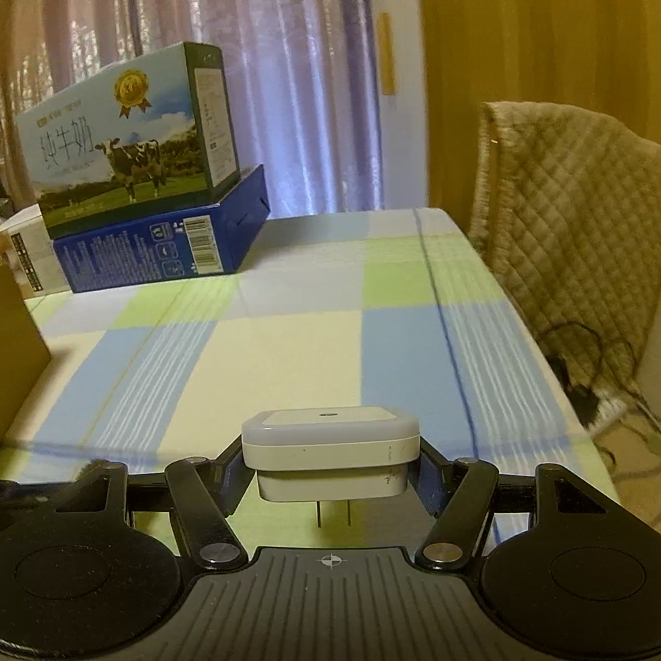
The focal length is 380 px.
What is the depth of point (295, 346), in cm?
33.5
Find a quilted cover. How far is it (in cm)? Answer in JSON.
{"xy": [571, 224], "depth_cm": 49.9}
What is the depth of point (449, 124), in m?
0.490
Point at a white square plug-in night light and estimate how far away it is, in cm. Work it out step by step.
Position in the image: (330, 448)
Opposite edges: (255, 470), (410, 462)
Size in the image = √((410 − 255)² + (470 − 462)²) = 155 px
Actual size ≈ 4.7 cm
Distance from the camera = focal length × actual size ÷ size in the image = 380 × 4.7 ÷ 155 = 11.5 cm
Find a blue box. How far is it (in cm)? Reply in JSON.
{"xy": [164, 244], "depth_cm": 43.0}
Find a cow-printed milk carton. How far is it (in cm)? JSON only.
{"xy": [128, 138], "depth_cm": 34.4}
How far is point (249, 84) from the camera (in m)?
1.128
